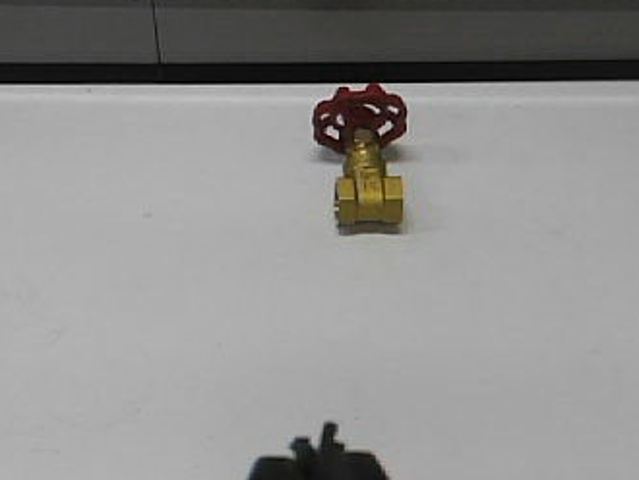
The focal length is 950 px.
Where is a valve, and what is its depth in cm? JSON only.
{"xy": [357, 120], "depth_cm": 50.5}
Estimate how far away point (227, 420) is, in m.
0.41
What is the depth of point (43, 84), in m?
0.57
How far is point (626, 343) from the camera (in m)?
0.45
